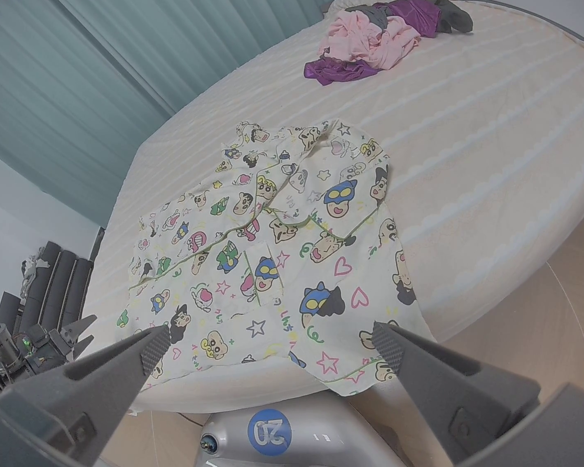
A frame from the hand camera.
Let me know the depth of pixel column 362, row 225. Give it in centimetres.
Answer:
26.8 centimetres.
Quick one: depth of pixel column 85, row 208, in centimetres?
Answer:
167.2 centimetres.
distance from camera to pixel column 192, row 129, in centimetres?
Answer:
77.8 centimetres.
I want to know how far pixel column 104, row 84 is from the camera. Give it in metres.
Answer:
0.978 metres.
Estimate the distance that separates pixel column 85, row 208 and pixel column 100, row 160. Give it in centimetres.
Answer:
70.9 centimetres.
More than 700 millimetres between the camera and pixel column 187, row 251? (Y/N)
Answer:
N.
